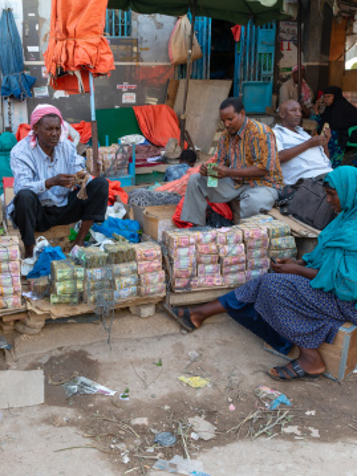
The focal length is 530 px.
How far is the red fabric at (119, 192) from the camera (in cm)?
657.4
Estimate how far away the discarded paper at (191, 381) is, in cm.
345.9
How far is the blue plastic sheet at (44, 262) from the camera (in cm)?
433.2
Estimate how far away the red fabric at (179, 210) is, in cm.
502.0
